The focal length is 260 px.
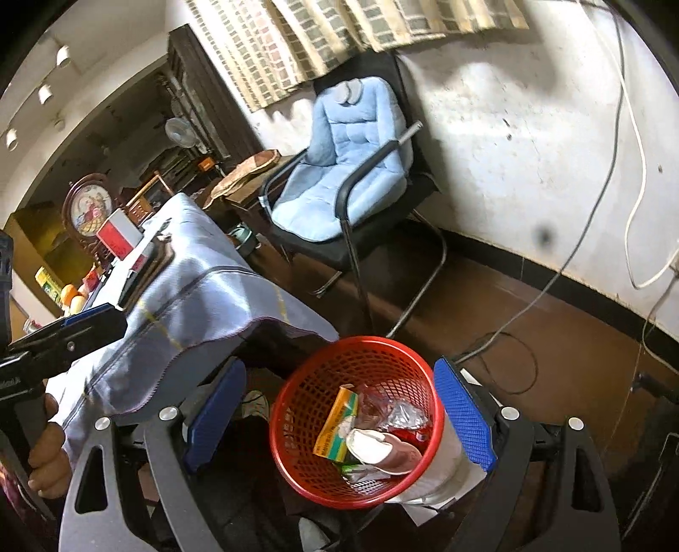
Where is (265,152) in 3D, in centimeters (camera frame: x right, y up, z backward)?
(-51.2, 92.8, -153.6)

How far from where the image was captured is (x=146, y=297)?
20.6cm

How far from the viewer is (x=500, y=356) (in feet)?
2.36

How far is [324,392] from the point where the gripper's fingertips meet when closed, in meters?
0.25

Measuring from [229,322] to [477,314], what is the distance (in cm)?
86.6

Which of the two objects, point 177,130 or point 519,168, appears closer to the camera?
point 519,168

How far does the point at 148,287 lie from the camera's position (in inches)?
8.25

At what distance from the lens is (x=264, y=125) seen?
4.855ft

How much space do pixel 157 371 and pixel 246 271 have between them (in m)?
0.15

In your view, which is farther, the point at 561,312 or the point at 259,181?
the point at 259,181

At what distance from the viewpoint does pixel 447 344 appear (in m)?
0.83

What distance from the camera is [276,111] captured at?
125.3 cm

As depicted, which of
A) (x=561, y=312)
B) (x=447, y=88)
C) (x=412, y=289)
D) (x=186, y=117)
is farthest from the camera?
(x=186, y=117)

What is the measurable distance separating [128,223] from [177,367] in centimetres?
69.6

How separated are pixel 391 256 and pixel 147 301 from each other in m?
1.12

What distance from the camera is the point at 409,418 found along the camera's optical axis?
0.31m

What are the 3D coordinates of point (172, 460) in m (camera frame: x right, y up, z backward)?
(-0.045, -0.045, -0.047)

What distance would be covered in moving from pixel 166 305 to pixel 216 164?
3.02 meters

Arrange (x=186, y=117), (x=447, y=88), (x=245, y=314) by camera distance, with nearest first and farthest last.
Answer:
(x=245, y=314), (x=447, y=88), (x=186, y=117)

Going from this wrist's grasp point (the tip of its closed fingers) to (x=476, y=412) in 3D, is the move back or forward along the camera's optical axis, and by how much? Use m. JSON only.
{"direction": "back", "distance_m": 0.057}

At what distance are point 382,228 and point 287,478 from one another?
625 mm

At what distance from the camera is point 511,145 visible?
0.52 meters

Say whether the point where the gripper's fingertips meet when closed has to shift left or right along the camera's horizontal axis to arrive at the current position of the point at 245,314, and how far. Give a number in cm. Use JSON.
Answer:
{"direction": "left", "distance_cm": 8.4}

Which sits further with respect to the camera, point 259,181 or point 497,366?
point 259,181

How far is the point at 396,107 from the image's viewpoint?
1.984ft

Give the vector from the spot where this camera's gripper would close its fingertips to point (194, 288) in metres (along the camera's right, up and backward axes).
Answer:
(-0.143, 0.038, -0.095)

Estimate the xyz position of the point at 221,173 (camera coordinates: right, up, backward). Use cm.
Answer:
(-140.8, 137.4, -262.3)
